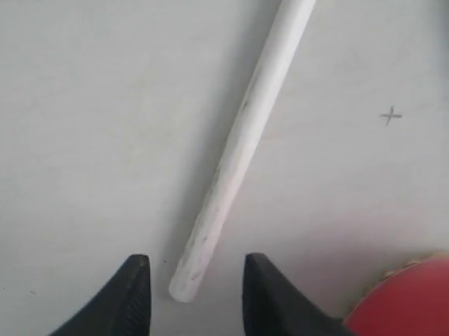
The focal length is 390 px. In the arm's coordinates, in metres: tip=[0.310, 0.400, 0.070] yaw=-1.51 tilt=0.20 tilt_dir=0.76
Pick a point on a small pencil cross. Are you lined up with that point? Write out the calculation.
Small pencil cross: at (391, 116)
Where the gripper would land: (215, 207)
Error right in the image ≈ 0.081 m
Error up in the image ≈ 0.049 m
Image right, in the arm's axes = (cos(yaw), sin(yaw)) = (cos(-1.51), sin(-1.51)) = (0.061, -0.998)
Image up, in the arm's axes = (-sin(yaw), cos(yaw)) = (0.998, 0.061)
Move = error right × image right + error up × image up = 0.081 × (0.061, -0.998) + 0.049 × (0.998, 0.061) = (0.054, -0.078) m
Goal = tip + move = (0.310, 0.400) + (0.054, -0.078) = (0.364, 0.322) m
Length of the move = √(0.054² + (-0.078)²) = 0.095 m
Lined up (within 0.02 m)? 0.095 ≥ 0.02, so no
